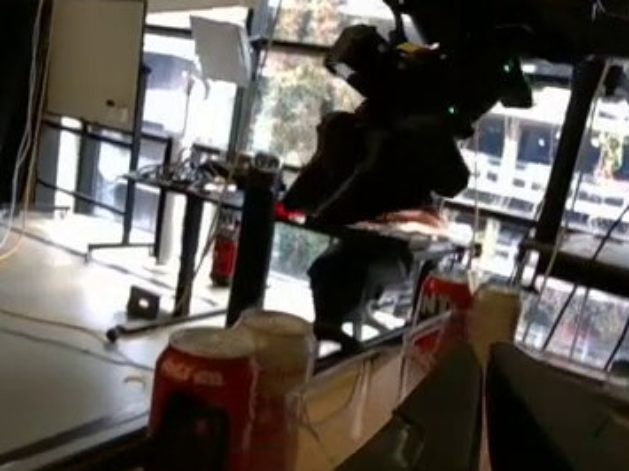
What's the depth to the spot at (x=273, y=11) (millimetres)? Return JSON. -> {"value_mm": 4040}
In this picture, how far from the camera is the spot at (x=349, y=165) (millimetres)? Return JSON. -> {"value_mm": 468}
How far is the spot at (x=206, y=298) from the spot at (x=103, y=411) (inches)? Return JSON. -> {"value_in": 57.5}
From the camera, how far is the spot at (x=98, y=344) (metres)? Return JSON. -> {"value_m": 2.971}
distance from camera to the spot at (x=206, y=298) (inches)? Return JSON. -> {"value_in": 148.4}
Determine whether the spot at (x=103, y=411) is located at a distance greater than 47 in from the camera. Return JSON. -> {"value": true}
